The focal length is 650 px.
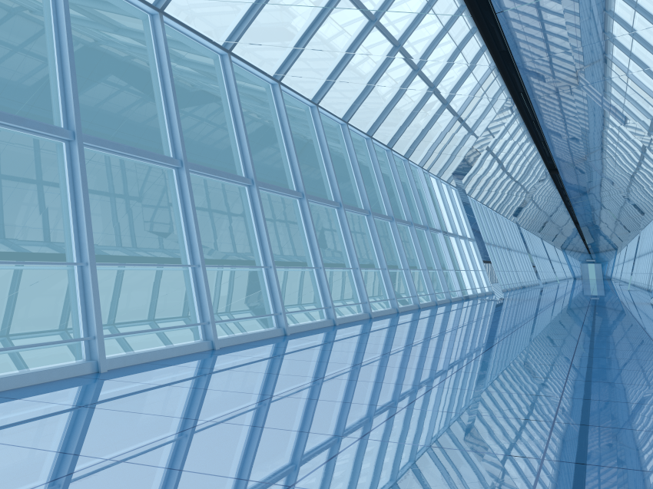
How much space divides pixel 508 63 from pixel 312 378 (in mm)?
5020

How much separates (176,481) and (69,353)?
46269 mm

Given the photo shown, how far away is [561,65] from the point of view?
8.73 meters

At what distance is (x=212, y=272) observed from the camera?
38507 millimetres

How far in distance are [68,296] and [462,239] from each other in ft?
105

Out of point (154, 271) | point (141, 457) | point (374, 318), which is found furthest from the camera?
point (154, 271)

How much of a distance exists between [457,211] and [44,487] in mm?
21486

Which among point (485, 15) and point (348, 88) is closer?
point (485, 15)

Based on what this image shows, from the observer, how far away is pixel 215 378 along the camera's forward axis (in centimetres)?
628

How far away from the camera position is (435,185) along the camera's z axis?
24.1m

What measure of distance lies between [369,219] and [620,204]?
19.3 metres

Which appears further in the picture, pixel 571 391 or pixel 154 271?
pixel 154 271

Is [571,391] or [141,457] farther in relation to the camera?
[571,391]

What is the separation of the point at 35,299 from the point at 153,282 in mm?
11179

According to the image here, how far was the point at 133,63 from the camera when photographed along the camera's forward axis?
46.9 metres

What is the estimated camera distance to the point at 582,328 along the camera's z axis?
480 inches

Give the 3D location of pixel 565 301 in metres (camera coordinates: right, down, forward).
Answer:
(8.05, 1.79, 23.38)

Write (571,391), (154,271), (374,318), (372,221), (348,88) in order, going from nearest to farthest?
1. (571,391)
2. (348,88)
3. (374,318)
4. (372,221)
5. (154,271)

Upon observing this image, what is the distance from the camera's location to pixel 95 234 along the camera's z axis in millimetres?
45973

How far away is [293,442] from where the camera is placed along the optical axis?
13.5 feet

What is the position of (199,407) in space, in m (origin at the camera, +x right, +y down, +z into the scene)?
(-0.88, 1.08, 5.03)

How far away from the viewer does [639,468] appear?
12.2ft

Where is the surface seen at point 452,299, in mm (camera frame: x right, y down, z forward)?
(3970, 1619, 21753)
